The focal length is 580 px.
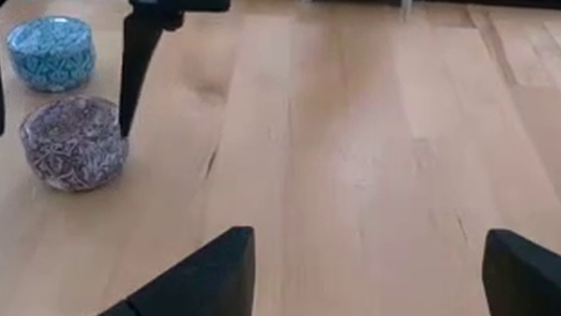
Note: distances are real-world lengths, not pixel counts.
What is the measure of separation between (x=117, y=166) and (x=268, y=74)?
17.1 cm

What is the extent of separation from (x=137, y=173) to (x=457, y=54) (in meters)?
0.315

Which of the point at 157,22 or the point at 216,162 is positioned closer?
the point at 157,22

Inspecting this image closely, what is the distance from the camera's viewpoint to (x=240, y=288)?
0.093 meters

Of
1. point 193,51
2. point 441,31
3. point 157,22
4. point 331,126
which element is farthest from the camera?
point 441,31

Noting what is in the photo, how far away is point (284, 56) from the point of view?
1.713 ft

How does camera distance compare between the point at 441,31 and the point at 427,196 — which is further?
the point at 441,31

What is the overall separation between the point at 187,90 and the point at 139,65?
5.72 inches

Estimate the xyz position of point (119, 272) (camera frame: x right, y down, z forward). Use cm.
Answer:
(-8.9, 6.4, 33.2)

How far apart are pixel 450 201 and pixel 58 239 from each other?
24.6cm

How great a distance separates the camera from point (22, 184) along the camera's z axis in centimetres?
38.6

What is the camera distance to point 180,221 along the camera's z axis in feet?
1.193

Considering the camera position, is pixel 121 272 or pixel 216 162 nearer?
pixel 121 272

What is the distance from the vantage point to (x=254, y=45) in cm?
53.8

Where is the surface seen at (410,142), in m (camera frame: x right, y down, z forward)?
(0.098, -0.012, 0.432)

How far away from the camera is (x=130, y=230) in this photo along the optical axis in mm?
356

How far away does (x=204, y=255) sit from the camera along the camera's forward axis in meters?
0.092

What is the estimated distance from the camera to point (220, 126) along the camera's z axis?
0.440m

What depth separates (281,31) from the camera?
56.2 cm

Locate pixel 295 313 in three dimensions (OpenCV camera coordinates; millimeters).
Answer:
(9, 83, 314)

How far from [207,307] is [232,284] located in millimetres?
12

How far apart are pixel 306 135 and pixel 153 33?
0.153m

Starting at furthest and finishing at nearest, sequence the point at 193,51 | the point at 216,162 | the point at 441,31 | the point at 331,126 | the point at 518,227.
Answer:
the point at 441,31, the point at 193,51, the point at 331,126, the point at 216,162, the point at 518,227
